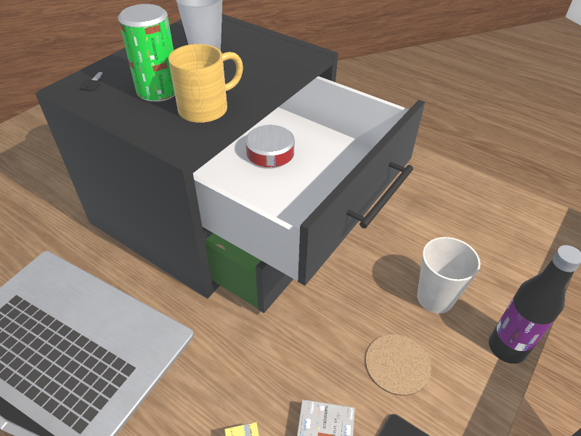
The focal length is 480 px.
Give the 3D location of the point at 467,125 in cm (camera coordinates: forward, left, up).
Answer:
(267.5, -98.2, 51.4)

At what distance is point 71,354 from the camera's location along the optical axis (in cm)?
73.7

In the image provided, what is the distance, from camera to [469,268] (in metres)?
0.777

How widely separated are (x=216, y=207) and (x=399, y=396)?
386 millimetres

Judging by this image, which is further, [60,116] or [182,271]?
[182,271]

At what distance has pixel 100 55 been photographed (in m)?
2.565

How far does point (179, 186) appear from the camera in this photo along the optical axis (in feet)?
2.126

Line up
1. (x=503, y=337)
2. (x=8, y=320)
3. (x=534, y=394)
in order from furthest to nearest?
(x=534, y=394), (x=8, y=320), (x=503, y=337)

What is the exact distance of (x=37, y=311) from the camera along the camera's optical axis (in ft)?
2.592

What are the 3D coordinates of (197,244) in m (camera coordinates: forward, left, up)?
(0.723, 0.140, -0.040)

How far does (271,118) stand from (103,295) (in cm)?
44.2

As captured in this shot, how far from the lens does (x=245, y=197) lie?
2.550 feet

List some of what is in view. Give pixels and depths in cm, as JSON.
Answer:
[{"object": "can", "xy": [148, 50], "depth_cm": 66.3}, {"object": "cup", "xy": [202, 21], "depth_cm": 76.7}, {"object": "mug", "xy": [203, 83], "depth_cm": 64.8}]

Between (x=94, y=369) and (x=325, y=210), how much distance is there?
429mm

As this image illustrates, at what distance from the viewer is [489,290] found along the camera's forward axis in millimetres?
846

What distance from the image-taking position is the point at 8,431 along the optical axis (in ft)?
1.550

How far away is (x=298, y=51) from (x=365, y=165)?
29.7cm

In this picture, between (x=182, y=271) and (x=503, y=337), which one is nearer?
(x=503, y=337)
